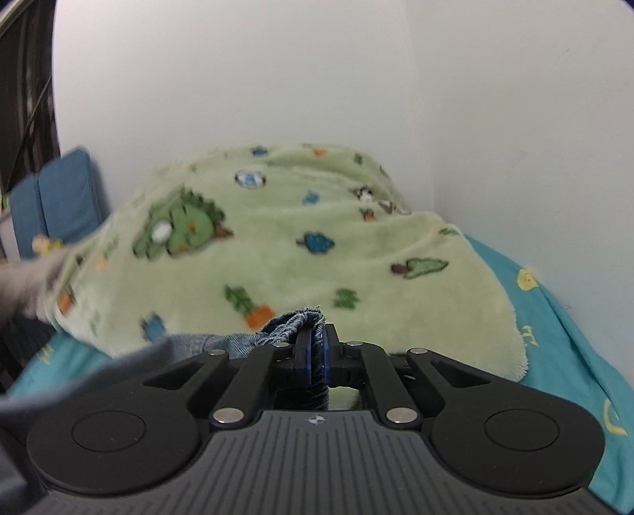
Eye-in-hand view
Now determine: the spot at (x=234, y=168) or the spot at (x=464, y=320), which is farther from the camera? The spot at (x=234, y=168).
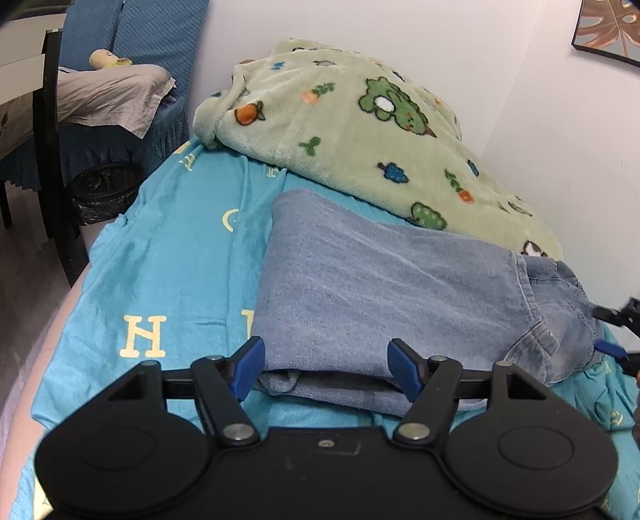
Now determine: the spot at (x=205, y=219) or the spot at (x=310, y=80), which is farther from the camera? The spot at (x=310, y=80).
